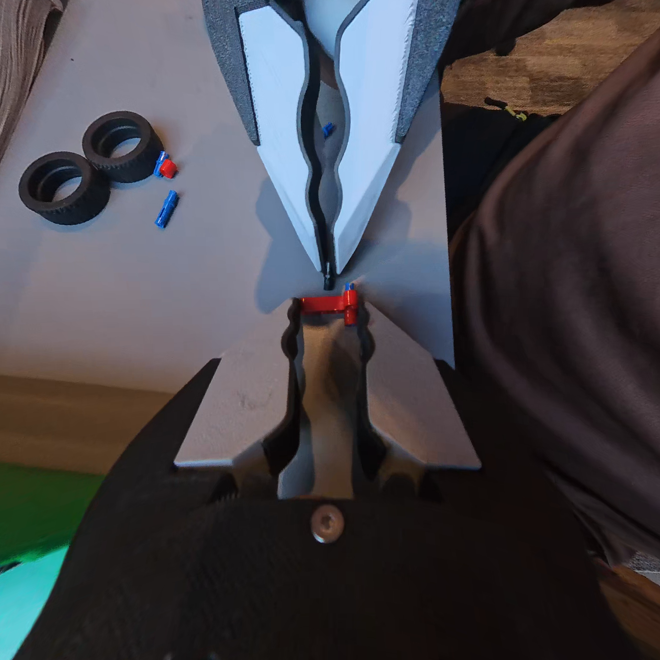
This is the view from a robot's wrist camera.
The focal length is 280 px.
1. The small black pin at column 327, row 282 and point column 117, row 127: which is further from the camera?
point column 117, row 127
